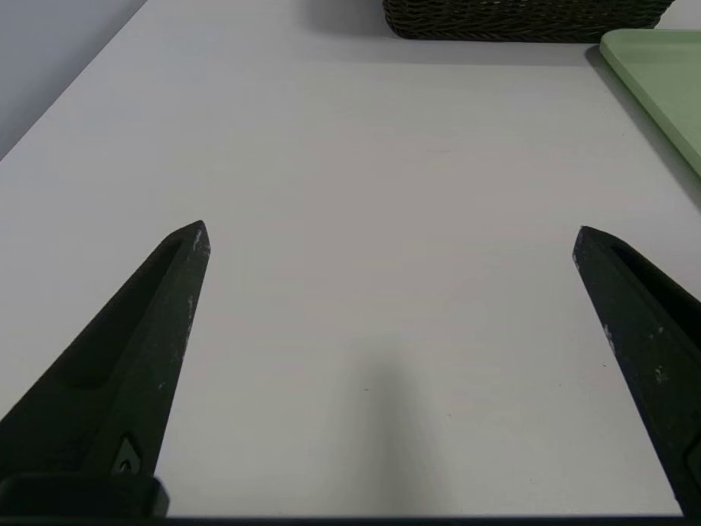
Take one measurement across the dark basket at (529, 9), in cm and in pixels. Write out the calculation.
True span ≈ 23.8 cm
Edges: (383, 9), (666, 9)
Span in pixels = 666 - 383 = 283 px
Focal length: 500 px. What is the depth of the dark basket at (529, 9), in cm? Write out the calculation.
Depth = focal length × true span / span in pixels = 500 × 23.8 / 283 = 42.0 cm
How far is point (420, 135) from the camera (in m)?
0.326
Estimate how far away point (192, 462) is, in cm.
17.4
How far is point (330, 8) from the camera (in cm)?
49.6
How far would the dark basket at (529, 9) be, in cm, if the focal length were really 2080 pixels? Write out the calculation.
Depth = focal length × true span / span in pixels = 2080 × 23.8 / 283 = 174.9 cm
